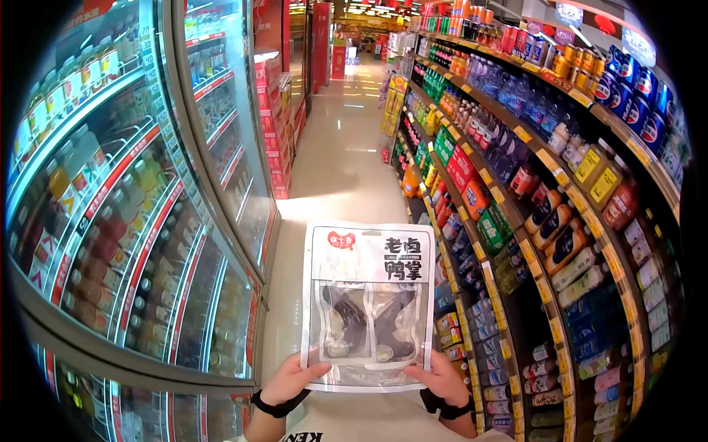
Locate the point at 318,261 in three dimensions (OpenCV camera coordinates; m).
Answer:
(-0.049, 0.064, 0.316)

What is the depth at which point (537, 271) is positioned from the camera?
0.552 meters

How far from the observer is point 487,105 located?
2.611ft

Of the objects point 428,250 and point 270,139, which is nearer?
point 428,250

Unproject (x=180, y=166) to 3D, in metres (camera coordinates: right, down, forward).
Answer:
(-0.541, -0.159, 0.545)

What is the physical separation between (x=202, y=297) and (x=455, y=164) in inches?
58.88

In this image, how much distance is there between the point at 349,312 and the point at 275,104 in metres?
1.578

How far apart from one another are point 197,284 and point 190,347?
298mm

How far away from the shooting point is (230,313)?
1105 mm

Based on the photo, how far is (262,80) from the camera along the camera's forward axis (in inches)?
46.72

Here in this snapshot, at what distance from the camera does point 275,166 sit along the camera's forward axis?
1.774 metres

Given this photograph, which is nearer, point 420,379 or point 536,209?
point 420,379

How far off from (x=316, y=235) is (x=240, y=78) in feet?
3.619

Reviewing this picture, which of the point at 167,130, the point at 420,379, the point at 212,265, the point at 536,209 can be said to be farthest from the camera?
the point at 212,265

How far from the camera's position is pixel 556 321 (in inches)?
16.52

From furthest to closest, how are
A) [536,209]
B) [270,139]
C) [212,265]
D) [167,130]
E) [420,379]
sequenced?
[270,139] > [212,265] > [536,209] > [167,130] > [420,379]

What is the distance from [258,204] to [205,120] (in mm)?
874

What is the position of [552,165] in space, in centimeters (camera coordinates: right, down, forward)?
(61.5, -15.8, 48.0)

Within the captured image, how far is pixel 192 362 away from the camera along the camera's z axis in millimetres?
649

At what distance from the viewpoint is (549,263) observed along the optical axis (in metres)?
0.518

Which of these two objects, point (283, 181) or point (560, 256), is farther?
point (283, 181)

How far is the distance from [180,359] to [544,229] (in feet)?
4.560

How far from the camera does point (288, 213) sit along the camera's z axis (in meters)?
1.924
